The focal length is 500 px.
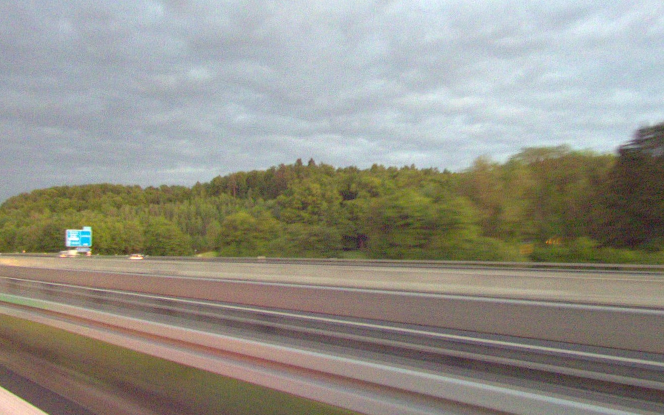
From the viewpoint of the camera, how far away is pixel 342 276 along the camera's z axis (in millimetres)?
23778

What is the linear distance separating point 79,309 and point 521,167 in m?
69.0

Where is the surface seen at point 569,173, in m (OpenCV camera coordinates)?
(35.32, -4.82, 74.69)

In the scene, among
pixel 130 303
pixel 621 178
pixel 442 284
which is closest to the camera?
pixel 130 303

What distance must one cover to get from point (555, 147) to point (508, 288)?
68568mm

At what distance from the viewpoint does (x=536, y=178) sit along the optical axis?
2997 inches

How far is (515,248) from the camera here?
66.0 m

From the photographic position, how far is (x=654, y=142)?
226ft

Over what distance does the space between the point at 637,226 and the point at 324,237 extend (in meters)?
43.3

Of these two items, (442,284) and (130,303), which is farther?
(442,284)

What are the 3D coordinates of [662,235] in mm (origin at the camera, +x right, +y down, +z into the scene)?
(43155, 3590, 65215)

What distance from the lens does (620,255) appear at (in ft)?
189

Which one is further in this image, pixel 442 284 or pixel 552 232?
pixel 552 232

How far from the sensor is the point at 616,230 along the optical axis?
69.4 metres

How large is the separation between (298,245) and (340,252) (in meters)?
6.63

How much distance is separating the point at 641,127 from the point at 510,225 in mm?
23431

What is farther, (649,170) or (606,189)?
(606,189)

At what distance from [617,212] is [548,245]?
10.9 metres

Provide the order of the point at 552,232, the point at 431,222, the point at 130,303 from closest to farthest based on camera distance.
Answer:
the point at 130,303 → the point at 431,222 → the point at 552,232

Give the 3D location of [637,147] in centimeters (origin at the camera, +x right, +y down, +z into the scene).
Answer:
(4338, -818, 7158)

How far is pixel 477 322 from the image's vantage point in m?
12.6

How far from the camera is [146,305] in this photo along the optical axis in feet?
32.8

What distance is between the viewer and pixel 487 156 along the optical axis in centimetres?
7541
